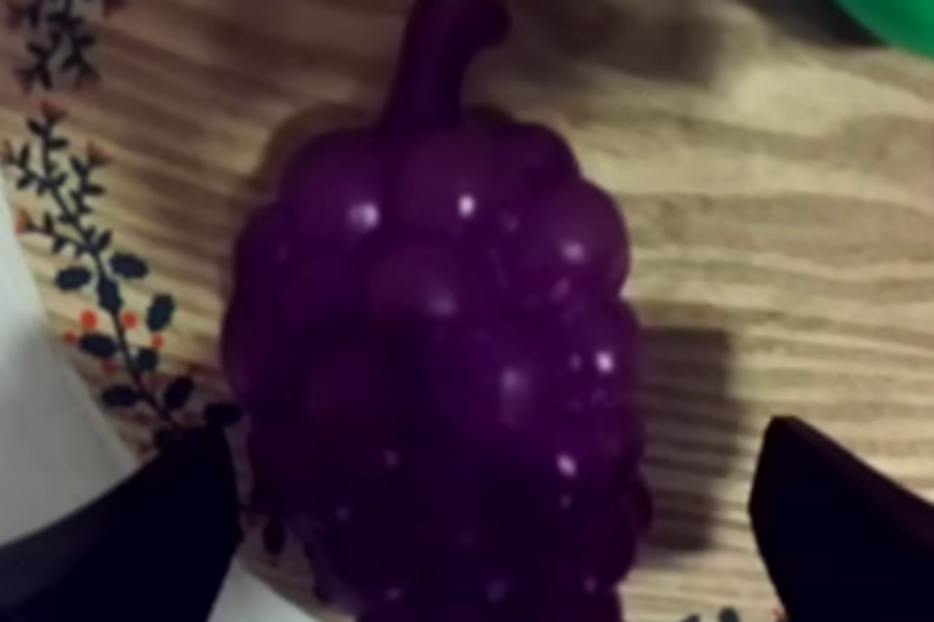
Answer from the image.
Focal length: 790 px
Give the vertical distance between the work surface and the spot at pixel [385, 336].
Approximately 0.049 metres.
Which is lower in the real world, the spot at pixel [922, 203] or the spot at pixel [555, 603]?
The spot at pixel [922, 203].
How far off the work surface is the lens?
Approximately 0.146 metres.
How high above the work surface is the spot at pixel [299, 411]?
Approximately 0.046 metres.
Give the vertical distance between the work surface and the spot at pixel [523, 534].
Approximately 0.055 metres.
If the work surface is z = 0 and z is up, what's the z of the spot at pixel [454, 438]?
Approximately 0.054 metres.
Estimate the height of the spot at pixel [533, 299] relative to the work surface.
Approximately 0.046 metres.
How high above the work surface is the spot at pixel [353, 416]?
Approximately 0.052 metres.
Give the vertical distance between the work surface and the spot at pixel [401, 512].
Approximately 0.055 metres.
